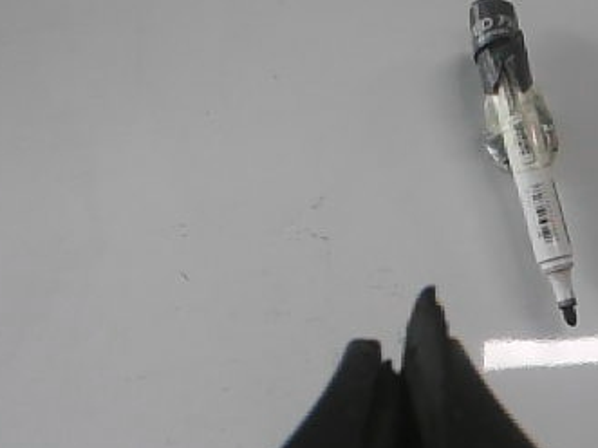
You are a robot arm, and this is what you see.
Query: Compute the depth of the spot at x=320, y=403 in camera coordinates. No need to be exact.
Result: ~11 centimeters
Query: If I'm looking through this camera, how far away is the spot at x=551, y=261? No need to be exact.
Result: ~33 centimeters
Query: How much is the distance from the spot at x=369, y=152 to the spot at x=551, y=261? No need to be exact.
Result: ~10 centimeters
Query: Not the pixel distance, the real one: how far is the spot at x=29, y=136 from the spot at x=591, y=326? No need to be exact.
Result: ~26 centimeters
Query: What's the range from the camera to the spot at x=369, y=152? No need to be exact.
Result: ~38 centimeters
Query: Please report the distance between the lens and the spot at x=29, y=136. No need to be exact.
Result: ~41 centimeters
Query: Camera-to-spot at x=591, y=326 range? No need to be exact.
Result: ~35 centimeters
